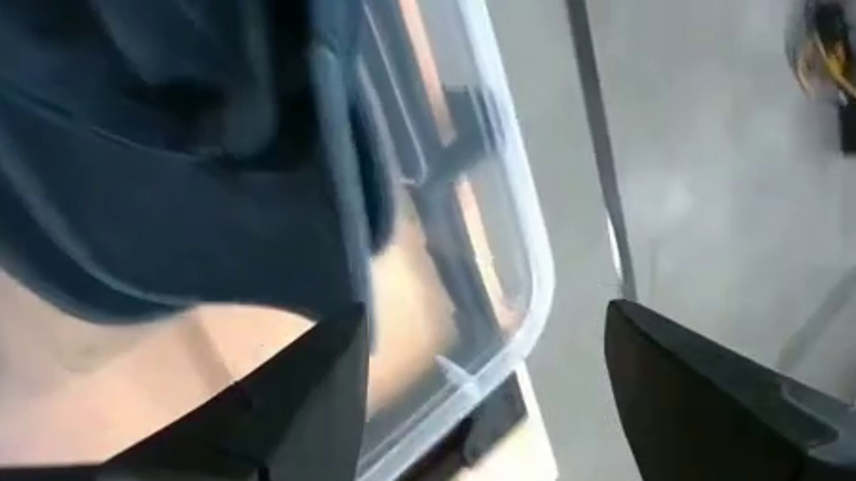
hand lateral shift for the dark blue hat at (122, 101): left 12.8 centimeters
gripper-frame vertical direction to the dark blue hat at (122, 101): up
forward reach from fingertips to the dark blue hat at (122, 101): 12.9 centimeters
